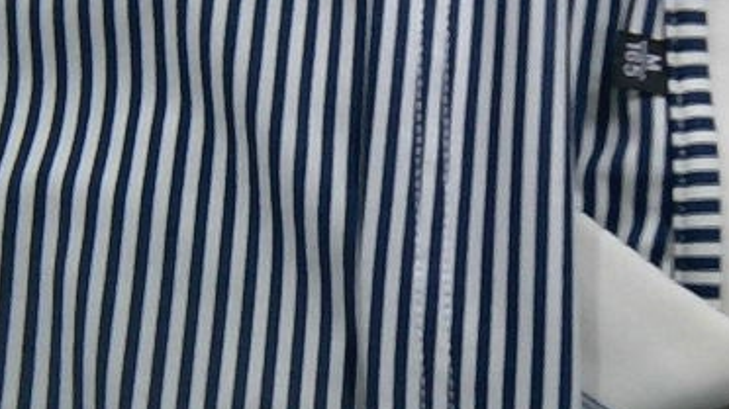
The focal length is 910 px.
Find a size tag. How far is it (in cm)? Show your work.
Pixel: (637, 63)
Edge pixels: (638, 34), (638, 94)
Apparent span = 94 − 34 = 60 px
Physical span ≈ 1.5 cm
Distance from the camera = focal length × physical span / apparent span = 910 × 1.5 / 60 = 22.8 cm
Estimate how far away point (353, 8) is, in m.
0.21
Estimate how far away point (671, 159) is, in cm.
21.4
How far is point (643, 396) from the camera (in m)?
0.20
